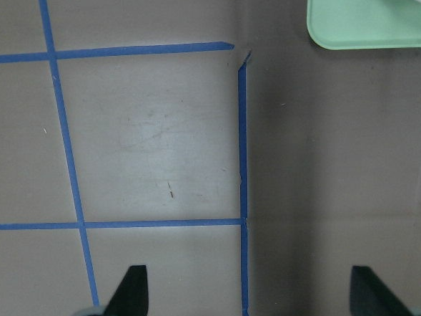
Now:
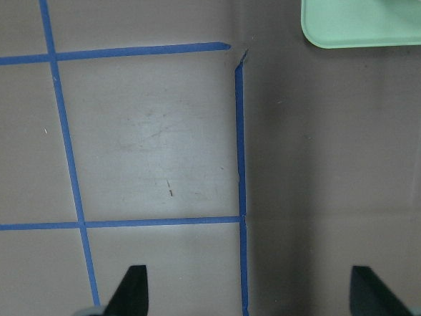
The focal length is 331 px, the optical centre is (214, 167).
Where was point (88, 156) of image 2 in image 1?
[88, 156]
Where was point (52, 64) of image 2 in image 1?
[51, 63]
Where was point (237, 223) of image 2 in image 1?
[238, 226]
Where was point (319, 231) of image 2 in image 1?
[321, 234]
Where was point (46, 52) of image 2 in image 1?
[45, 50]
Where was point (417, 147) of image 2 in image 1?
out of view
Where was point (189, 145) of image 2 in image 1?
[190, 147]
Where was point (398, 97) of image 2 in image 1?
[404, 100]
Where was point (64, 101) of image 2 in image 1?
[64, 100]
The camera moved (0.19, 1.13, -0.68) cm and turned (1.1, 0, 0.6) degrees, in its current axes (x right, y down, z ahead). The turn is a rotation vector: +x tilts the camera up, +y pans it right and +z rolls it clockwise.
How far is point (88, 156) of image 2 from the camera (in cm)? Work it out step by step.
In image 1: (88, 156)
Lens distortion: small
With the camera's turn undone = (88, 156) rotated by (-1.1, 0, -0.6) degrees = (88, 164)
Disparity in y = 164 − 156 = 8 px, too small to triangulate
Depth by eye ≈ 46.6 cm
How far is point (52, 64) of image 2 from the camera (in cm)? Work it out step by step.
In image 1: (51, 63)
Lens distortion: small
With the camera's turn undone = (51, 63) rotated by (-1.1, 0, -0.6) degrees = (51, 72)
Disparity in y = 72 − 64 = 8 px, too small to triangulate
Depth by eye ≈ 43.4 cm
